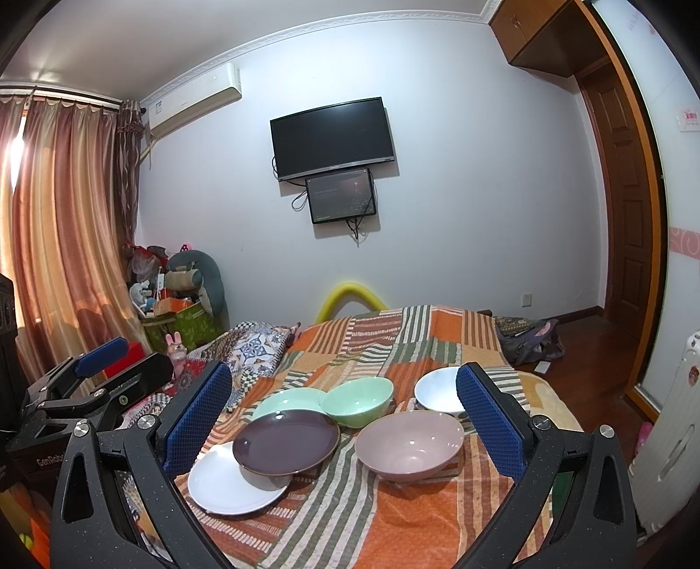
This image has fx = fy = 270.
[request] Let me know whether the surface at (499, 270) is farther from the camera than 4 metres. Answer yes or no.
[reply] no
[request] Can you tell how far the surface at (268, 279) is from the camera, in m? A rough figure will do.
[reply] 1.8 metres
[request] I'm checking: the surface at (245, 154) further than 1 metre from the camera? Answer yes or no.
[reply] yes
